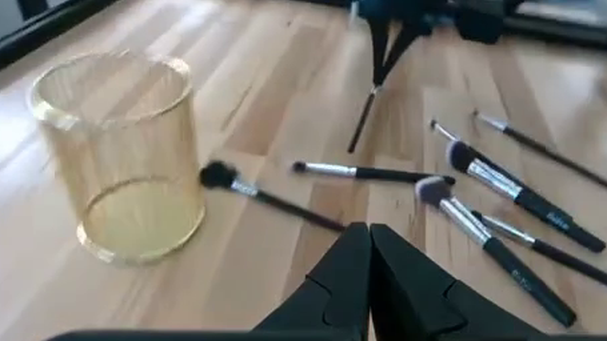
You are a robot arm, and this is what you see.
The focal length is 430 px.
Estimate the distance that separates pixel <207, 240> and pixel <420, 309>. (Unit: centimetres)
It's about 23.7cm.
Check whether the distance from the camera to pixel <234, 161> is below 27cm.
No
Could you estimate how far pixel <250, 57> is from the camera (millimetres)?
I'd estimate 494mm.
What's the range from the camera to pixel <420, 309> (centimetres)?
Estimated at 6.4cm.
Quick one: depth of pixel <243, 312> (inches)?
Around 9.7in.
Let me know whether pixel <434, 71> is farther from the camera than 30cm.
Yes
